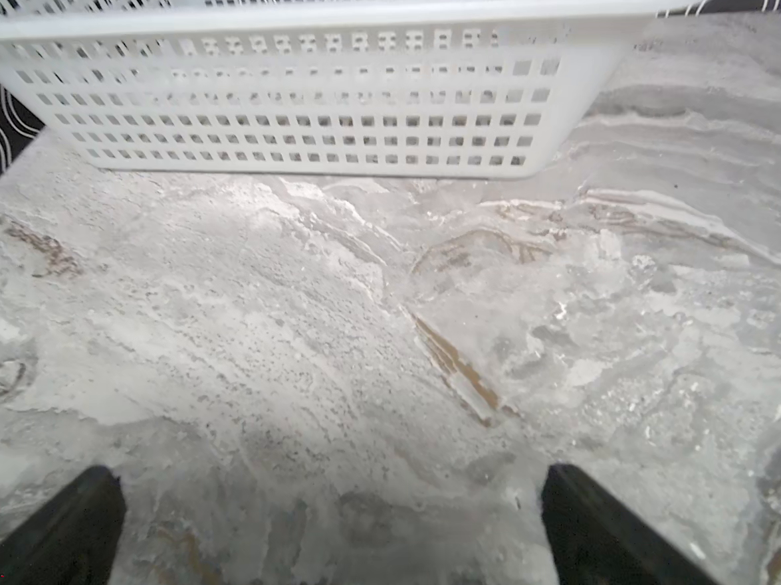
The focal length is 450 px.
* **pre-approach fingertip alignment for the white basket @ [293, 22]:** left by 0.016 metres; up by 0.082 metres
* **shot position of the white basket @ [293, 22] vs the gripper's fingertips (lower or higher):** higher
